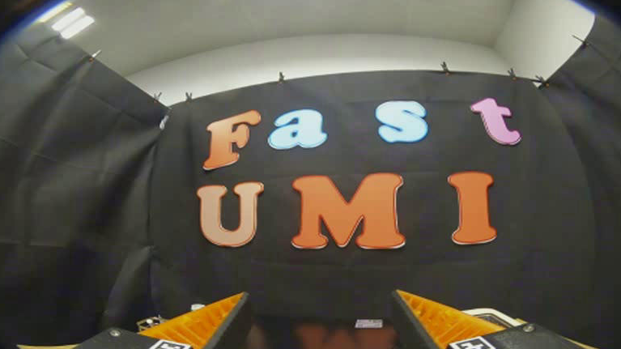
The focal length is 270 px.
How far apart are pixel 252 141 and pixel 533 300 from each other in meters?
1.31

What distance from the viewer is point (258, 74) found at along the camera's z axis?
2.24 metres

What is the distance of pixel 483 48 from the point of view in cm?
224.0

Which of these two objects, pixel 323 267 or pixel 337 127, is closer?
pixel 323 267

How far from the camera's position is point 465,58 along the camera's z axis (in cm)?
216.6

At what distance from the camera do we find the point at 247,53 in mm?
2397

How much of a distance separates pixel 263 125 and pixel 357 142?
394mm

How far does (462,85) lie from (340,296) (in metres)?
1.14

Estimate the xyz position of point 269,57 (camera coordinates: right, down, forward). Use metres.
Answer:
(-0.405, -1.304, 2.322)

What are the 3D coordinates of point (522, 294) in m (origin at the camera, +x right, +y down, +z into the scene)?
(0.744, 0.453, 0.607)

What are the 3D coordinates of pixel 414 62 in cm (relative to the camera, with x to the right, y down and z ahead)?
(94.0, -123.4, 215.2)

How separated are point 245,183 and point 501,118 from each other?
1115mm

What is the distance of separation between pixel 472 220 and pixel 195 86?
254.6 cm

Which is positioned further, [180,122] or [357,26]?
[357,26]

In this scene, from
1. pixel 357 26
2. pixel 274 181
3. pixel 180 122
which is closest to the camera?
pixel 274 181

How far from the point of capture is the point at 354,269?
0.77 metres

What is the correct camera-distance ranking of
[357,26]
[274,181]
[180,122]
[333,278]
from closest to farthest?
1. [333,278]
2. [274,181]
3. [180,122]
4. [357,26]

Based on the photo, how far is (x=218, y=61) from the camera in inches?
94.34

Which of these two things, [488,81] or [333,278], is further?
[488,81]

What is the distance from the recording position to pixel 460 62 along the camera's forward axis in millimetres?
2140

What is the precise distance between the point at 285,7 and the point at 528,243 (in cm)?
272.5

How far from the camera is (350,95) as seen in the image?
1066 millimetres

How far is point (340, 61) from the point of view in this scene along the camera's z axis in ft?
7.26
